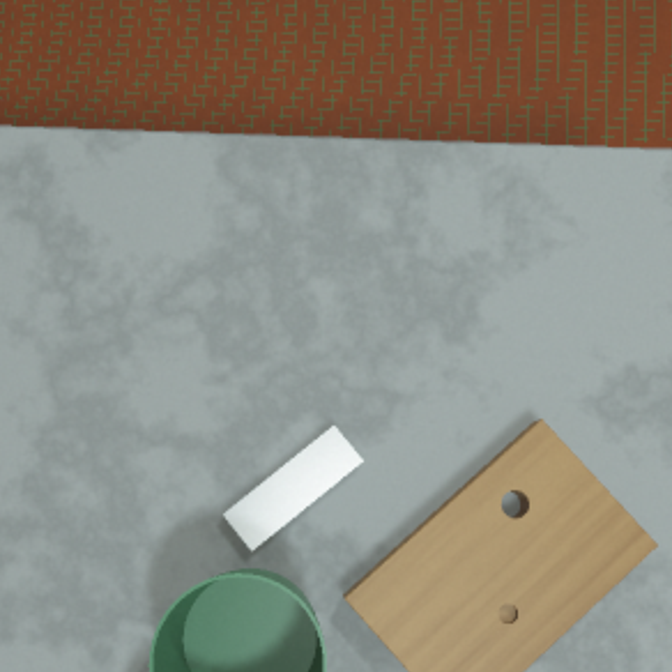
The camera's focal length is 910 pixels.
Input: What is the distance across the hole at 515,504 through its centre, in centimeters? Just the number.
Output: 1.4
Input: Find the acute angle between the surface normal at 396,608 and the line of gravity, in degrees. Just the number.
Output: 0
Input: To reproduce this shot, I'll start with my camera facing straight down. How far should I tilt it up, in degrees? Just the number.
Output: 11
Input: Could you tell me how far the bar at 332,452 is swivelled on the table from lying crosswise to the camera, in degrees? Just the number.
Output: 39
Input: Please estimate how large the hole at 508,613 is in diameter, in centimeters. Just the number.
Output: 0.9
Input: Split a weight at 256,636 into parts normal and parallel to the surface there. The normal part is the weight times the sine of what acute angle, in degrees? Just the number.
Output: 90
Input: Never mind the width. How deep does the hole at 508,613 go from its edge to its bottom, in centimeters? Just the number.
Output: 0.6
